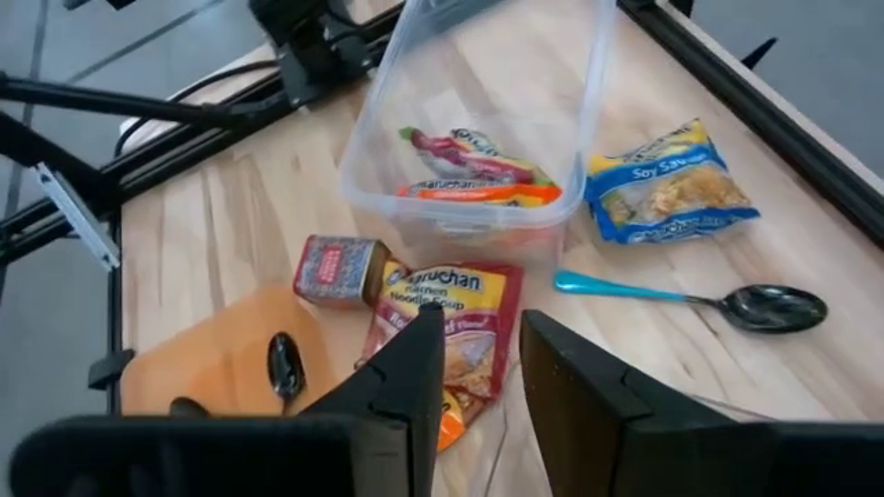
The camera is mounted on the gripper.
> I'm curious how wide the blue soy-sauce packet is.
12 centimetres
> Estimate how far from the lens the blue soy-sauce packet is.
39 centimetres
